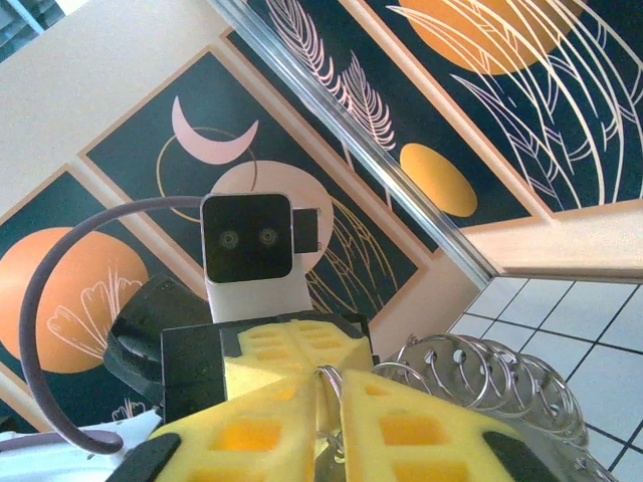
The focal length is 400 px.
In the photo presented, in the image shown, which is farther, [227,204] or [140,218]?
[140,218]

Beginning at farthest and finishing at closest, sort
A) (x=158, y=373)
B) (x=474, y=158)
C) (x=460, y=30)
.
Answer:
1. (x=474, y=158)
2. (x=460, y=30)
3. (x=158, y=373)

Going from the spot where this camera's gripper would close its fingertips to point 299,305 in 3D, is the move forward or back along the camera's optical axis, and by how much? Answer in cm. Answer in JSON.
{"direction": "forward", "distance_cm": 10.6}

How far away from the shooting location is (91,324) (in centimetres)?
71.1

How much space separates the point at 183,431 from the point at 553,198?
1.950 ft

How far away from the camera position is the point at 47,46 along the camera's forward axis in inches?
28.10

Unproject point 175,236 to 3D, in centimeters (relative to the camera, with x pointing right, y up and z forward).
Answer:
(-27.5, 1.6, 74.7)

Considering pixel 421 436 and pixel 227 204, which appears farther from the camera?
pixel 227 204

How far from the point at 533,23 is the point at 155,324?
0.428m

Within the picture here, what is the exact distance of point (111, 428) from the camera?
31.0 centimetres

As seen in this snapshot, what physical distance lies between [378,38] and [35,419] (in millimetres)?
842

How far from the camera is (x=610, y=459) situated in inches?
14.57

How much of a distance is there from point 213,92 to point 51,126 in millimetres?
295

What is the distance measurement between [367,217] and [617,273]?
43.1 centimetres

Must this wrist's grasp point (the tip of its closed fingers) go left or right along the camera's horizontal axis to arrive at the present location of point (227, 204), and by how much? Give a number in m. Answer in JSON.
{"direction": "left", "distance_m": 0.044}

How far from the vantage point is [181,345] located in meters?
0.170

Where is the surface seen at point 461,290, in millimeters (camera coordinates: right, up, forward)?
(301, -98, 849)

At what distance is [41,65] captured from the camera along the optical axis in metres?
0.711

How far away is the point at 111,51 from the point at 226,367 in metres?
0.816

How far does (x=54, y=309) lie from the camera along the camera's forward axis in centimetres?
69.9

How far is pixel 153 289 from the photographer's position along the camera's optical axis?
0.814 feet

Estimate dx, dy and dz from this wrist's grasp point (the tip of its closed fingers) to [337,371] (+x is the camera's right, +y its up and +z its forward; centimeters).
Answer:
(0.2, -0.1, 1.9)

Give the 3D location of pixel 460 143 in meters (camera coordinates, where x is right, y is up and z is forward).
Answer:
(0.212, 0.155, 0.602)

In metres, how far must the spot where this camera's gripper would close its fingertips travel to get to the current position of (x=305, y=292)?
0.109

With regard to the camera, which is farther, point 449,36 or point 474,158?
point 474,158

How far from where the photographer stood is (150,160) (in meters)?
0.744

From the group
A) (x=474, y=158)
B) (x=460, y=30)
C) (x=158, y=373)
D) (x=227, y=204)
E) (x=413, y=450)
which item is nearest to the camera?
(x=413, y=450)
